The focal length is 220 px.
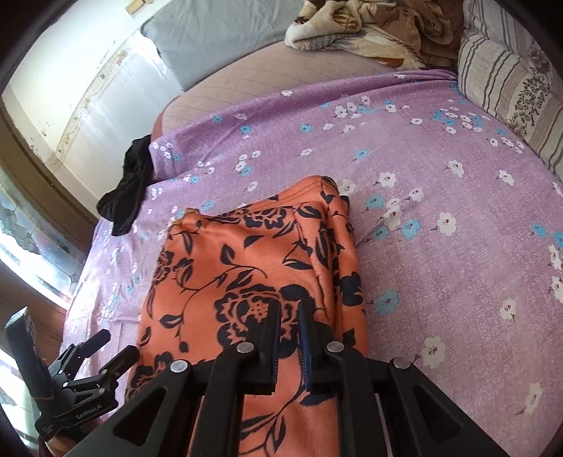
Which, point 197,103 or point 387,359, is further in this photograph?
point 197,103

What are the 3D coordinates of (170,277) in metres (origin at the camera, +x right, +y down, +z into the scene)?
(-0.121, 0.032, 0.204)

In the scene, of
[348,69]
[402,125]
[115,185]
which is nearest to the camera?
[402,125]

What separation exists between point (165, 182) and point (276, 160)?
0.319m

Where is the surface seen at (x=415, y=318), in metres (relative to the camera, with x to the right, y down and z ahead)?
(0.098, 0.053, 0.135)

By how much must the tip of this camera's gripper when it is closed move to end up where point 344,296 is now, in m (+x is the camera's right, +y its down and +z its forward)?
(0.038, -0.004, 0.008)

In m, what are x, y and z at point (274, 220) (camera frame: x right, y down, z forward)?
(-0.011, -0.027, 0.207)

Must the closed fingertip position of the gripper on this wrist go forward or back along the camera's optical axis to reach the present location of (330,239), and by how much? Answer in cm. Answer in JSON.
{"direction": "forward", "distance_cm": 3.9}

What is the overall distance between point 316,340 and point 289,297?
63mm

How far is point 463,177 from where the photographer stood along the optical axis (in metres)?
0.172

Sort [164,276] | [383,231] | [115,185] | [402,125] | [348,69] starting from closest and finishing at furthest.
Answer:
1. [383,231]
2. [164,276]
3. [402,125]
4. [348,69]
5. [115,185]

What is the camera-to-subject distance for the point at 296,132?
362 mm

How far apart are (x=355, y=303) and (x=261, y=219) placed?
0.417 feet

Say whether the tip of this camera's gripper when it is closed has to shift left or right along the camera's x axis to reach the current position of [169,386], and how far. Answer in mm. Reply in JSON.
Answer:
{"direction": "left", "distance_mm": 39}

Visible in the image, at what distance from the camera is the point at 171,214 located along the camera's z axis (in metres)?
0.404

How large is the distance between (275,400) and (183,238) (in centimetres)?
20.4

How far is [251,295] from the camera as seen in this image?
158mm

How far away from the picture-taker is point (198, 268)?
8.07 inches

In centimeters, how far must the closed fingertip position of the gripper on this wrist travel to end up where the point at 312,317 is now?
3.1

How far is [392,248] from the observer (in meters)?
0.176

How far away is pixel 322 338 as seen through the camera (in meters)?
0.086

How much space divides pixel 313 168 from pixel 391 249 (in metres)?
0.169

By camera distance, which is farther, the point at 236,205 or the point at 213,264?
the point at 236,205

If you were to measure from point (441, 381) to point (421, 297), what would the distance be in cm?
6.9

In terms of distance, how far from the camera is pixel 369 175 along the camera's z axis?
0.236 metres

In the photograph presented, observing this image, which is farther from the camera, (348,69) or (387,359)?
(348,69)

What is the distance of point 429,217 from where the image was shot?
17.2 cm
